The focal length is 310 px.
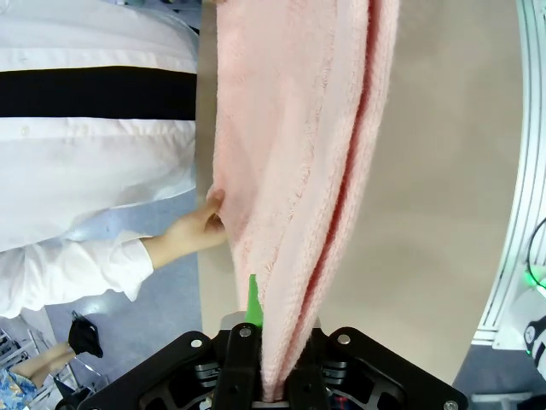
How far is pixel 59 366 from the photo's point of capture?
81.43 inches

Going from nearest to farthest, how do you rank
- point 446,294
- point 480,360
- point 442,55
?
point 442,55 < point 446,294 < point 480,360

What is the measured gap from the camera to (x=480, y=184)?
0.432 metres

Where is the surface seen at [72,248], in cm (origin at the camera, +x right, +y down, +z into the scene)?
(-32.3, 6.2, 42.6)

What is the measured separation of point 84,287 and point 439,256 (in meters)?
0.603

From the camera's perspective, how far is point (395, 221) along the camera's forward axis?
497 mm

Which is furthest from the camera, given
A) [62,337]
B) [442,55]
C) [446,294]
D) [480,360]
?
[62,337]

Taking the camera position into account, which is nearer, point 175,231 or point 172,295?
point 175,231

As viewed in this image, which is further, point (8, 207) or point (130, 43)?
point (130, 43)

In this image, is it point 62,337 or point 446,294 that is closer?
point 446,294

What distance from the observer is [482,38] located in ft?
1.213

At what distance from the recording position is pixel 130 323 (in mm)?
2159

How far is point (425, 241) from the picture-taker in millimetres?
487

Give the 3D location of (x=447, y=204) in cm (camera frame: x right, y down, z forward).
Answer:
(29.4, -0.9, 46.0)

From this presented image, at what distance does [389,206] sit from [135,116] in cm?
43.4

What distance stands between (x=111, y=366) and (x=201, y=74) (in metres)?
3.002

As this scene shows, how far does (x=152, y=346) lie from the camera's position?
2143 millimetres

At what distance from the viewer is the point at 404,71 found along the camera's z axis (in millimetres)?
433

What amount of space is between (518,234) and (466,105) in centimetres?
35.5

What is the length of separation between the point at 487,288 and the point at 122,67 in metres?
0.717

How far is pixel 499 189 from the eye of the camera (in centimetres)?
42.1

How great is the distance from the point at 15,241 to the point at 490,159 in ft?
2.431

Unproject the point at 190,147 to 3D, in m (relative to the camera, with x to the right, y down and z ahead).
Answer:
(-0.156, -0.120, 0.576)
